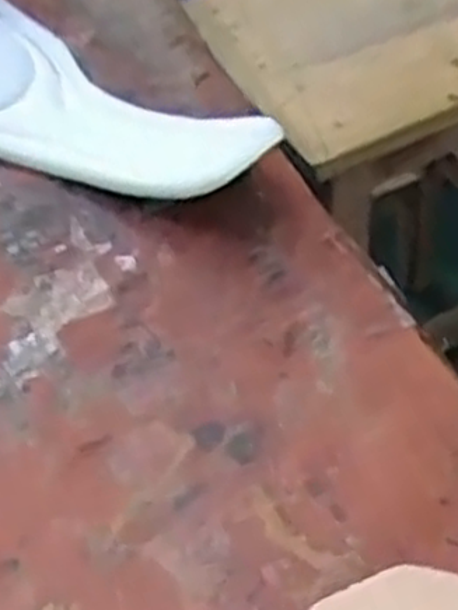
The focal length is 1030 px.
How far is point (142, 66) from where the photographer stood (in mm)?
494

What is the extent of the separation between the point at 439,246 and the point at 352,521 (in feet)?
3.025

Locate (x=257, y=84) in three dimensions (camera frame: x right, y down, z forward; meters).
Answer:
(0.022, -0.168, 0.810)

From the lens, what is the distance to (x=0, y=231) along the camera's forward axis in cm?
43.5

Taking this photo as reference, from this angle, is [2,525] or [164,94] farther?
[164,94]

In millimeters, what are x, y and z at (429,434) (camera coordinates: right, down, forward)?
(70, 45, 354)

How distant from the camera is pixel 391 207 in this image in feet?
3.767

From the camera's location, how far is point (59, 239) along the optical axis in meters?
0.430

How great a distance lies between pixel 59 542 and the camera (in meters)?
0.336

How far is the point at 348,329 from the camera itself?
388mm

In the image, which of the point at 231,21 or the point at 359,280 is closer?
the point at 359,280

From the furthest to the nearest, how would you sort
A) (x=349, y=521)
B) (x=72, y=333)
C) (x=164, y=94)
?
(x=164, y=94), (x=72, y=333), (x=349, y=521)

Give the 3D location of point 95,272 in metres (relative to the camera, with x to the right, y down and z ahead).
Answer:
(-0.053, -0.013, 0.415)

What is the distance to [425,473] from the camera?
342mm

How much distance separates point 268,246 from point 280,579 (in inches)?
5.75

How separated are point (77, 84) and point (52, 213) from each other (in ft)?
0.254

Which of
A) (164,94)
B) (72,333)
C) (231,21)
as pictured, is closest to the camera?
(72,333)

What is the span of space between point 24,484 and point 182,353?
0.253 ft

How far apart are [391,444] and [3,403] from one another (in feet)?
0.459

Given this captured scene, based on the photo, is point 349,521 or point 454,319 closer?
point 349,521

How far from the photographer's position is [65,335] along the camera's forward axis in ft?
1.291

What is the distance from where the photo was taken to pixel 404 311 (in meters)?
0.397

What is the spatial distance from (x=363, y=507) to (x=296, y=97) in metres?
0.518
